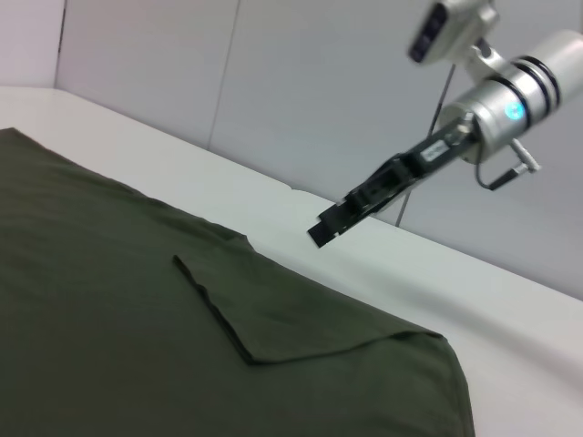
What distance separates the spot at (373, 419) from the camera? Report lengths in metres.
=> 0.396 metres.
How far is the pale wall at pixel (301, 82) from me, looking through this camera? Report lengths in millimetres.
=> 925 millimetres.
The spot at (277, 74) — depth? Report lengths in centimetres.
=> 94.3 centimetres.
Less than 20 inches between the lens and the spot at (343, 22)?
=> No.
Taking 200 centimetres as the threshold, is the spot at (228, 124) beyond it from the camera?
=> No.
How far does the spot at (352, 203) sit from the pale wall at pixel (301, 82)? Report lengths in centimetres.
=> 48.6 centimetres.
